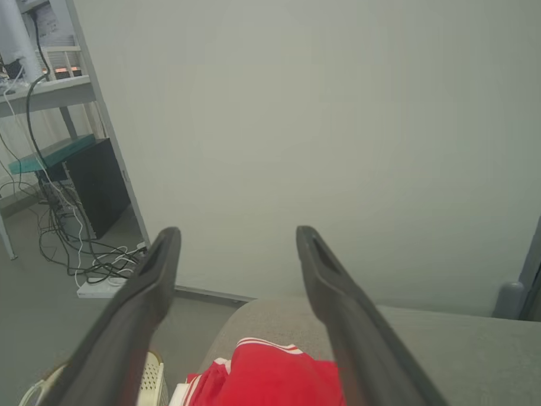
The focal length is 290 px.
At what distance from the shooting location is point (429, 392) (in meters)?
0.05

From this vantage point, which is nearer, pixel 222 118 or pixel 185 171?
pixel 222 118

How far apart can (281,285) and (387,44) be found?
612 millimetres

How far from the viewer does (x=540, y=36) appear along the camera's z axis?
1.484 ft

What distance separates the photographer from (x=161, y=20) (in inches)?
22.97

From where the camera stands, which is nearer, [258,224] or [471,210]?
[471,210]

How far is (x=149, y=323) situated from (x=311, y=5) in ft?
1.91

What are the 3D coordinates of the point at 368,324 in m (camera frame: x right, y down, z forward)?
(0.022, 0.028, 0.067)

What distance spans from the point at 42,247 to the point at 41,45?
108.1 centimetres

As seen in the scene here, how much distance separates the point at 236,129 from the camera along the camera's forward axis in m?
0.65

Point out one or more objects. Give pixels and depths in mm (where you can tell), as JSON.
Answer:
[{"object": "garment", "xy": [266, 379], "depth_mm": 261}, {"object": "white basket", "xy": [154, 376]}]

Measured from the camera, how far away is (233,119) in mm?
641

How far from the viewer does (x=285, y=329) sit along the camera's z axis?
42.8 centimetres

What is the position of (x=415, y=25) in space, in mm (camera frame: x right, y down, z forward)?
(232, -283, 488)

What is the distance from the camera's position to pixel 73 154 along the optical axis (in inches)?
52.60

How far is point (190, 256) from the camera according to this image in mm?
880

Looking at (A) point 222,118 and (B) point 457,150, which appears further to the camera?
(A) point 222,118

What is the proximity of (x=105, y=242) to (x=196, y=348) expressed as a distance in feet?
2.95
